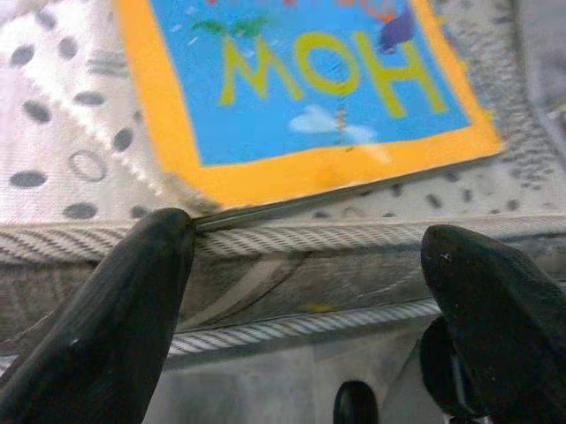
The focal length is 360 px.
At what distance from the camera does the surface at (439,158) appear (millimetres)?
~158 millimetres
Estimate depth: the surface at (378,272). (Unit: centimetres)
~13.6 centimetres
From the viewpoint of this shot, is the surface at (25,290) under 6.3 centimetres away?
no
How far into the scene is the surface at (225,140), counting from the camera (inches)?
~4.7 inches
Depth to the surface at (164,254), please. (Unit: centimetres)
~7.7 centimetres
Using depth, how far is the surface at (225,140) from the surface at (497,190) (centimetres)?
~13.0 centimetres
